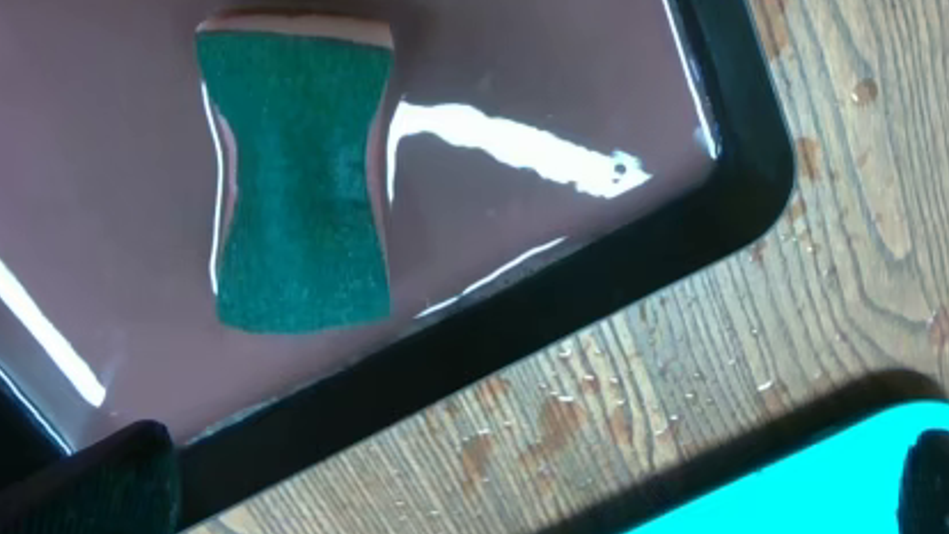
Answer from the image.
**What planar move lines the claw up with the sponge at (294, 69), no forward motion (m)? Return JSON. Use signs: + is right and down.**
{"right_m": -0.066, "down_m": -0.016}

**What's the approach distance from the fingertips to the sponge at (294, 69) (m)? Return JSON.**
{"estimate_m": 0.124}

